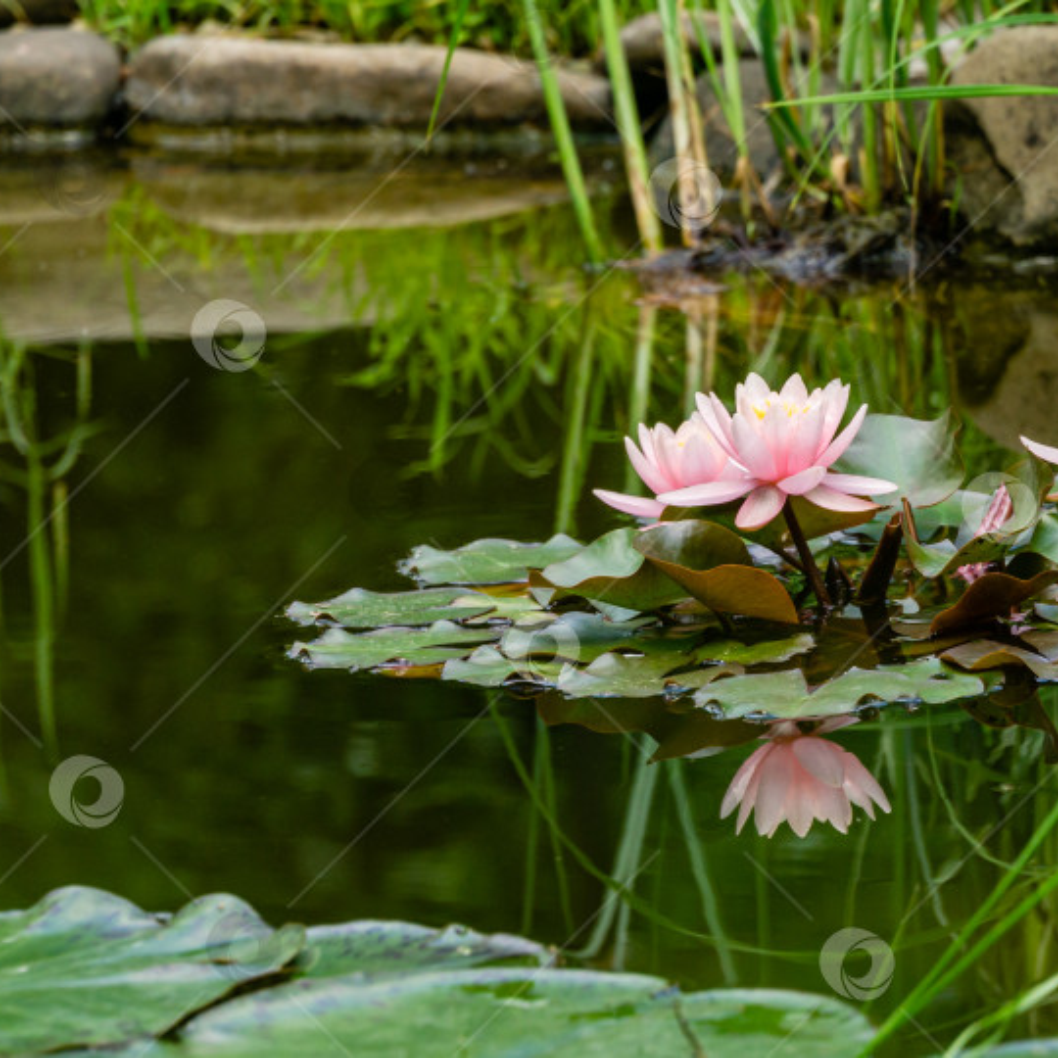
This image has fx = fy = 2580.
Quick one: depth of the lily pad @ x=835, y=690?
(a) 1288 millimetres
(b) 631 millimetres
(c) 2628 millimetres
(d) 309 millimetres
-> (a) 1288 millimetres
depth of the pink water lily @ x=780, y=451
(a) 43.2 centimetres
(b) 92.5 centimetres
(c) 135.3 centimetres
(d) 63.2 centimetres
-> (c) 135.3 centimetres
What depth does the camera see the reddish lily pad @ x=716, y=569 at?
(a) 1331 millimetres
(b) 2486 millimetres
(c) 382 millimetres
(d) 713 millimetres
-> (a) 1331 millimetres
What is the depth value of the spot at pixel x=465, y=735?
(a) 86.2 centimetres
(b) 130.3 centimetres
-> (b) 130.3 centimetres
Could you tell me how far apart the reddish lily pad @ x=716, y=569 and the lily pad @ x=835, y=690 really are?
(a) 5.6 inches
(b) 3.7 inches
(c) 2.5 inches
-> (b) 3.7 inches
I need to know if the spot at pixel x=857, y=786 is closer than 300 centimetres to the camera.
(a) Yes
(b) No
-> (a) Yes
